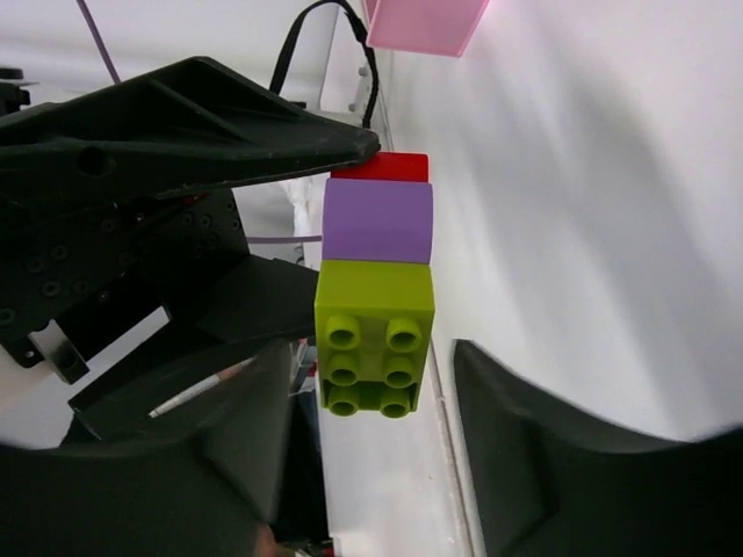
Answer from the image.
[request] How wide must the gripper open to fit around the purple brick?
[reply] 3.1 cm, roughly.
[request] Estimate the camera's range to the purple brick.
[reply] That's 13.0 cm.
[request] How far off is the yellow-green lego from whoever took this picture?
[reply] I'd estimate 11.9 cm.
